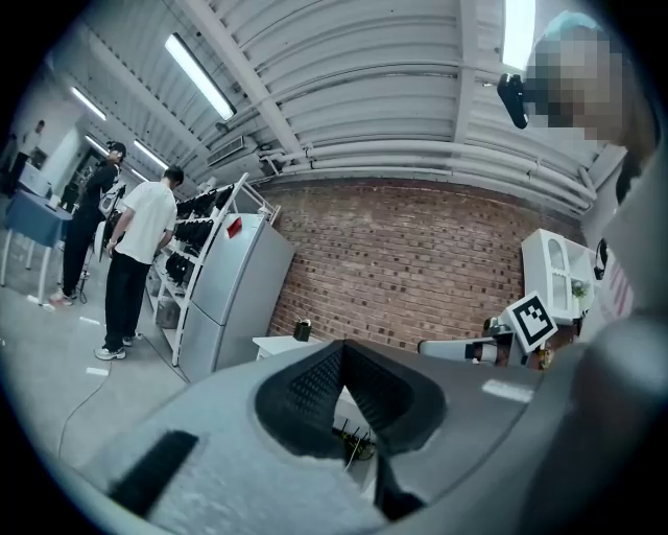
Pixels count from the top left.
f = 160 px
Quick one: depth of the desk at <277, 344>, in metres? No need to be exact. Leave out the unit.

0.84

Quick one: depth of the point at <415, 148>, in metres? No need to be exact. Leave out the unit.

1.15

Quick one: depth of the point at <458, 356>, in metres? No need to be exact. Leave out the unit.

0.16

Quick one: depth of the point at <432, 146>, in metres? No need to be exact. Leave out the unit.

1.07

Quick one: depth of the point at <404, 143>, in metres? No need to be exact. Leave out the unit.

1.15

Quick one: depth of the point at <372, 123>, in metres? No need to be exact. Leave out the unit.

1.38

